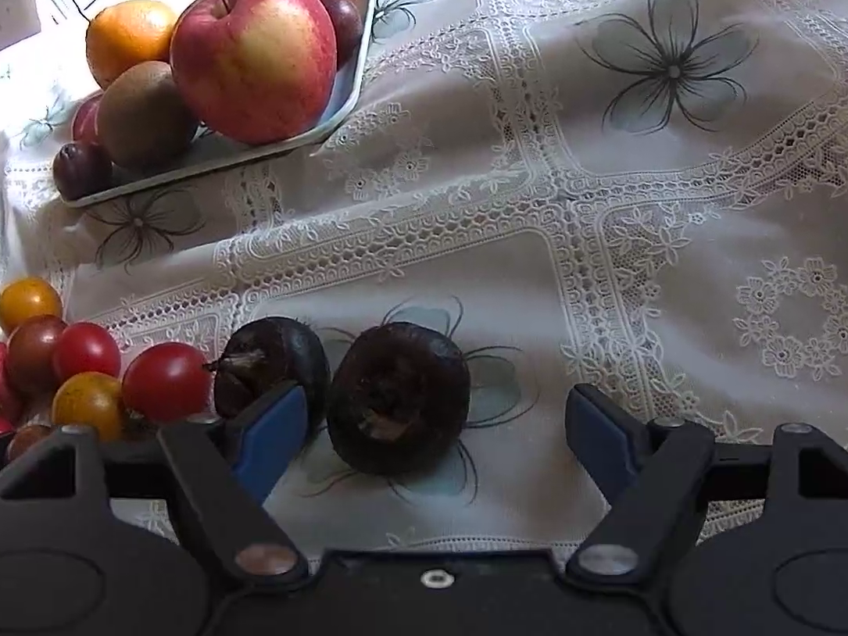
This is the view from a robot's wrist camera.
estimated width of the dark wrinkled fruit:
0.04 m
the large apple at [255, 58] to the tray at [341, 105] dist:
0.05 m
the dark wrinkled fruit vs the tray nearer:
the dark wrinkled fruit
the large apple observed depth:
0.21 m
